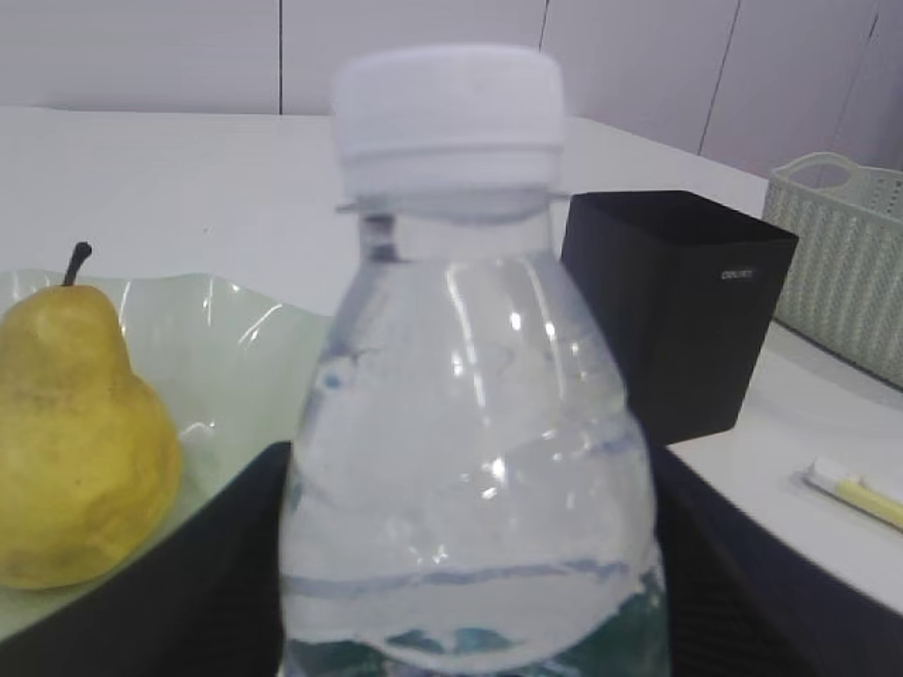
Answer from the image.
> Distance from the jaw tips to the pear along the approach axis in metres? A rough figure will do.
0.07
> Distance from the jaw tips to the green basket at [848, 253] along the approach axis in metres? A rough figure will do.
0.32
> Distance from the jaw tips to the black pen holder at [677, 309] along the approach axis in metres? A rough figure will do.
0.18
> Distance from the jaw tips to the plate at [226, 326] along the approach axis in metres? A rough figure will do.
0.18
